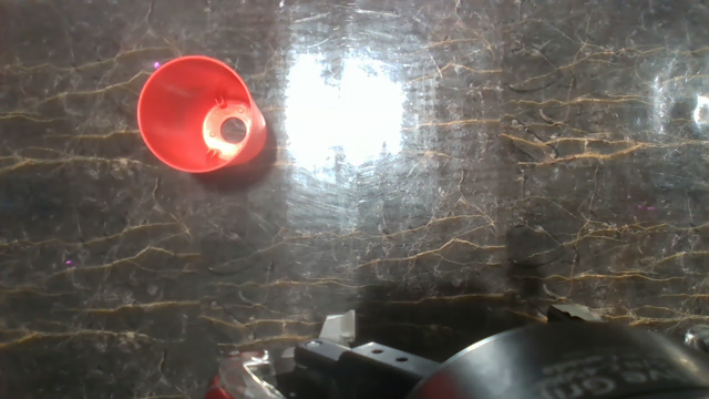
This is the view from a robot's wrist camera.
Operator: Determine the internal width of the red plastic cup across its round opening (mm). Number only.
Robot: 70
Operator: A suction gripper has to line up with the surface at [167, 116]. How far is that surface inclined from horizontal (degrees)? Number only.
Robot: 85
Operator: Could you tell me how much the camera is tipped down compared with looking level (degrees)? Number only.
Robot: 88
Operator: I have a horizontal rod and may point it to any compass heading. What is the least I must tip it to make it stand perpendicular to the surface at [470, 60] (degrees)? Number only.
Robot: 90
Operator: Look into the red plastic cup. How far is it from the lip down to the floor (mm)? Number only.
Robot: 92
